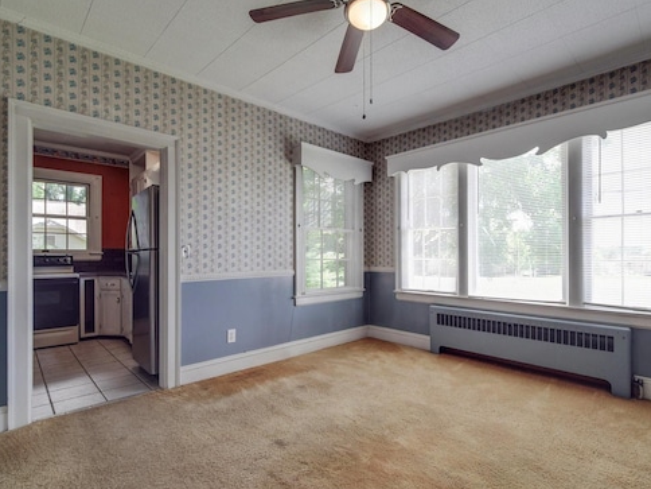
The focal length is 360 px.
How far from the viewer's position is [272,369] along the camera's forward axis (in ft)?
10.9

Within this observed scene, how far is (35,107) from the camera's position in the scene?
7.89 ft

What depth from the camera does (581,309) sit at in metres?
2.85

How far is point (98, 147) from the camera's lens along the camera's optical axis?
4.99 meters

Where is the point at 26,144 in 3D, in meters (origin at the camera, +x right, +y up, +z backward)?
(-1.91, 0.63, -2.40)

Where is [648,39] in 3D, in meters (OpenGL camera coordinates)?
(2.23, 1.40, -2.42)

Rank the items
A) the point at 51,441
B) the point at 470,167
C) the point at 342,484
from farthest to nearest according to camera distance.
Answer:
the point at 470,167 > the point at 51,441 > the point at 342,484

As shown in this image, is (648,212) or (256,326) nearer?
(648,212)

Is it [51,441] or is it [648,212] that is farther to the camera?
[648,212]

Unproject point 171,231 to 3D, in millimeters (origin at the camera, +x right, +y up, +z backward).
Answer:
(-1245, 102, -2971)

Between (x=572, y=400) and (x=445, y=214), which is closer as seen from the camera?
(x=572, y=400)

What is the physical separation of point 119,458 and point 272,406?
0.95 metres

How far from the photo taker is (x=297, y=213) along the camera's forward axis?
3.83m

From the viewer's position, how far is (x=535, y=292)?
3163 millimetres

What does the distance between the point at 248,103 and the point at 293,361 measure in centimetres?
254

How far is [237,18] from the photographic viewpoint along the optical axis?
2305 mm

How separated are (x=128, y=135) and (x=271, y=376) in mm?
2247

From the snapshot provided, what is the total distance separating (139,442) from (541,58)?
3761mm

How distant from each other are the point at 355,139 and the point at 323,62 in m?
1.79

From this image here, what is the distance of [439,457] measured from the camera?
6.06 feet

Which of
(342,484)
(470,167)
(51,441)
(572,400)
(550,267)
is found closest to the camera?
(342,484)

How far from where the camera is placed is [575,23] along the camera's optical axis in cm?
227

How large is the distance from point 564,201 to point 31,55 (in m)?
4.05
